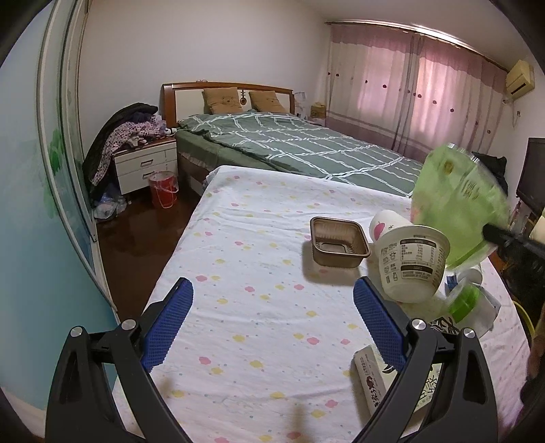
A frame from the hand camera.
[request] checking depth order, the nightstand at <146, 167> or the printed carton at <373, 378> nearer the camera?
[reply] The printed carton.
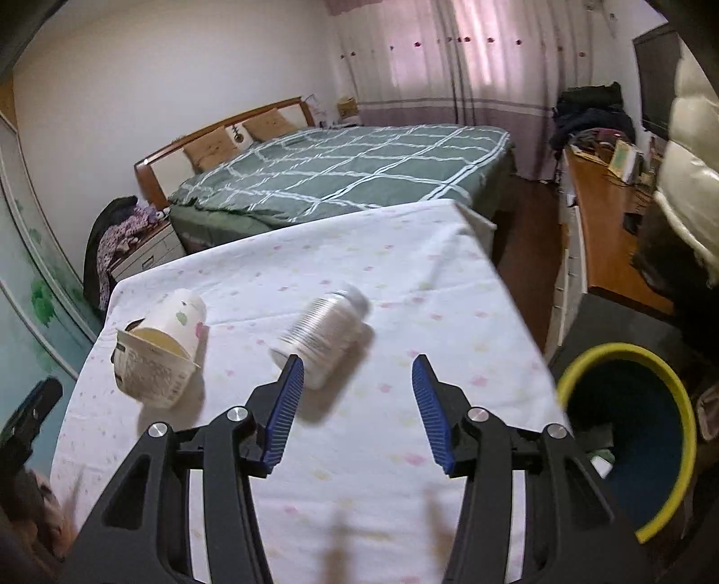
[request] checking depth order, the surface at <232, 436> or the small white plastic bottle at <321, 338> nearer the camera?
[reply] The surface at <232, 436>.
